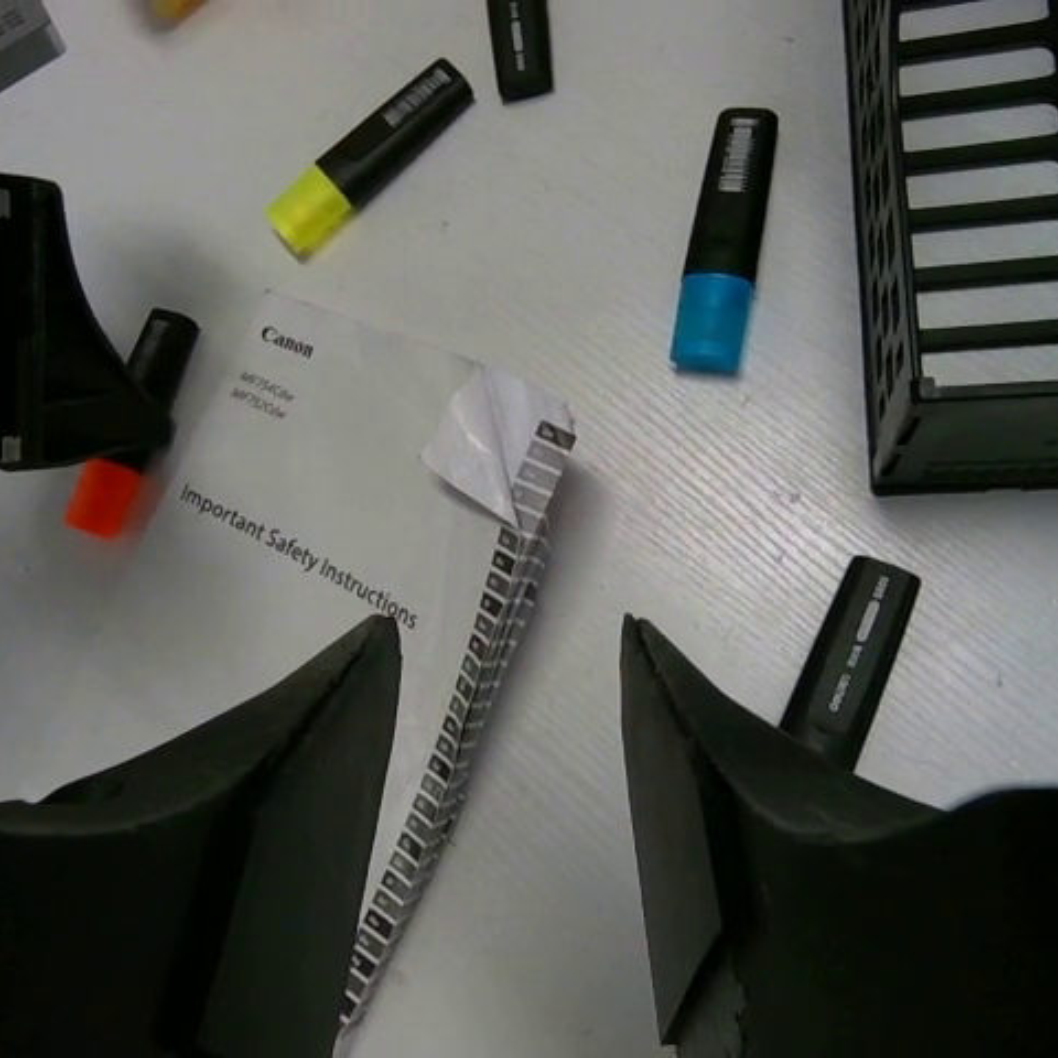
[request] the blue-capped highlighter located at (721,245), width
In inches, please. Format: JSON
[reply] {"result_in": 1.0}
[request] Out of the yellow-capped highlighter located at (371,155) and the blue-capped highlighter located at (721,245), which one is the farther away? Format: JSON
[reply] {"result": "yellow-capped highlighter"}
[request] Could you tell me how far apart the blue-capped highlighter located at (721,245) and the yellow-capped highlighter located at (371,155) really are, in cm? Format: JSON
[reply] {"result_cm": 15.9}
